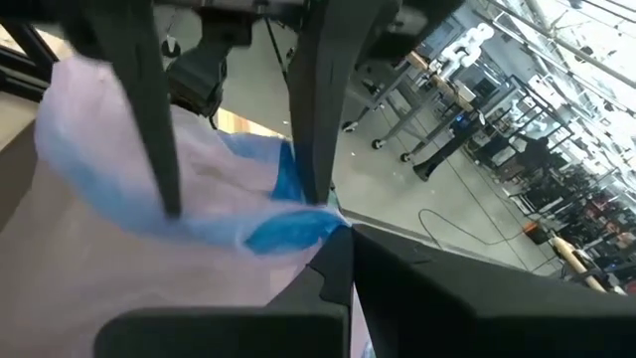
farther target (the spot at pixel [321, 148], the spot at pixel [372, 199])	The spot at pixel [372, 199].
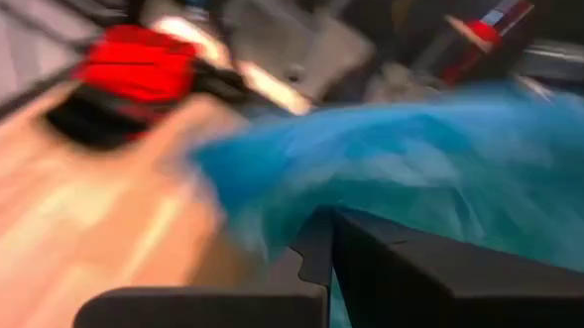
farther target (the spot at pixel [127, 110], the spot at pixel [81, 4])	The spot at pixel [81, 4].
